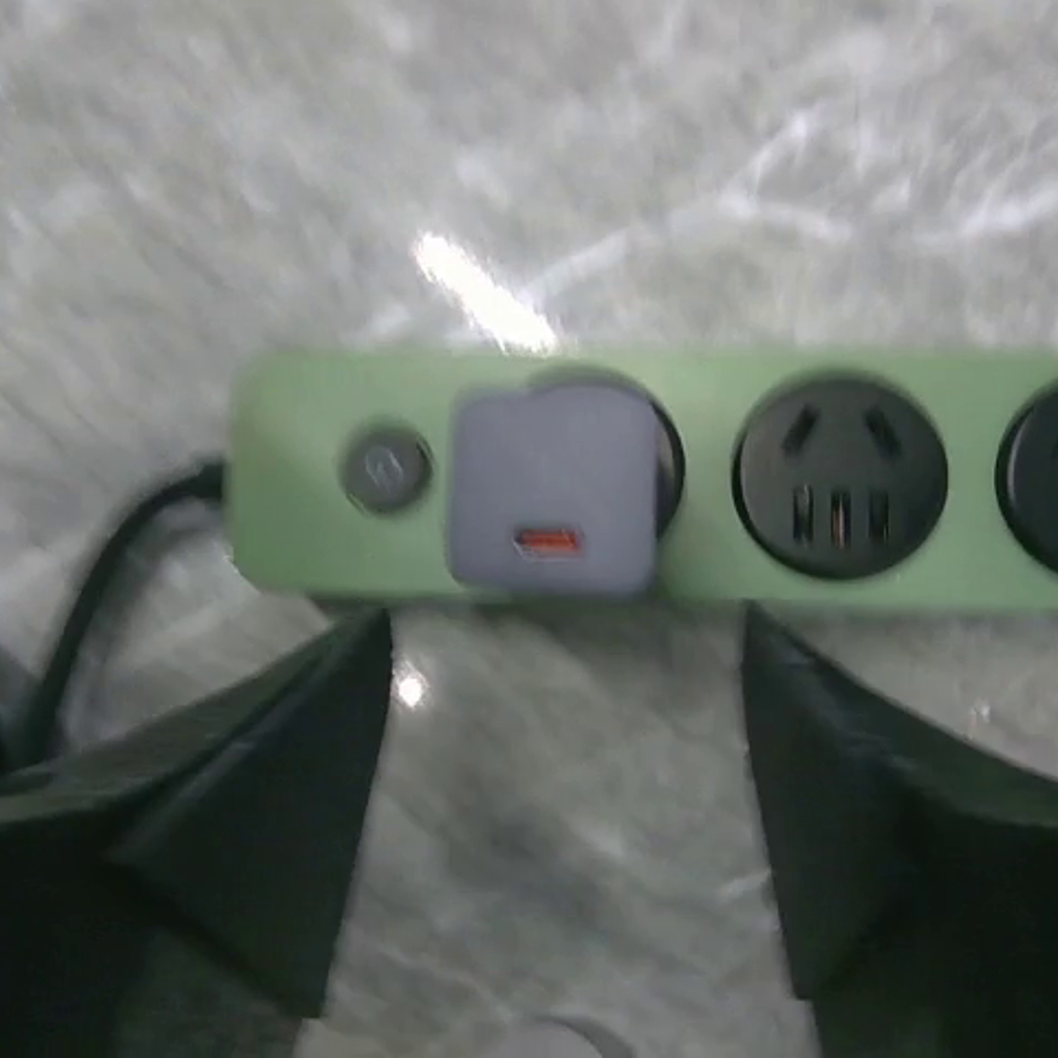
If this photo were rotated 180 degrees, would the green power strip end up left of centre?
No
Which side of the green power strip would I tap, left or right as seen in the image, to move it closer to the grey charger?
Left
